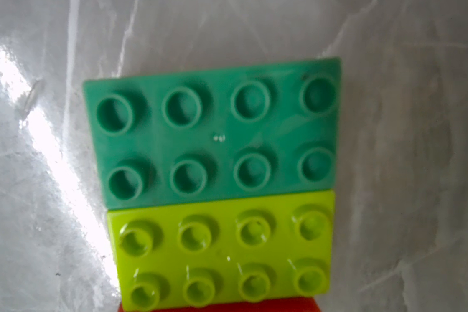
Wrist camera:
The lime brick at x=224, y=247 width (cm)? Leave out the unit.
2.9
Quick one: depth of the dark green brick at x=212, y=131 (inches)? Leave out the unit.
2.7
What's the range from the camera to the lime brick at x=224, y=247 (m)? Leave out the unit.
0.077
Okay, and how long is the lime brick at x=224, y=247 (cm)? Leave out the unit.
6.0
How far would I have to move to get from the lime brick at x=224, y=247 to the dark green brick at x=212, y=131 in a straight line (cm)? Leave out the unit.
3.0
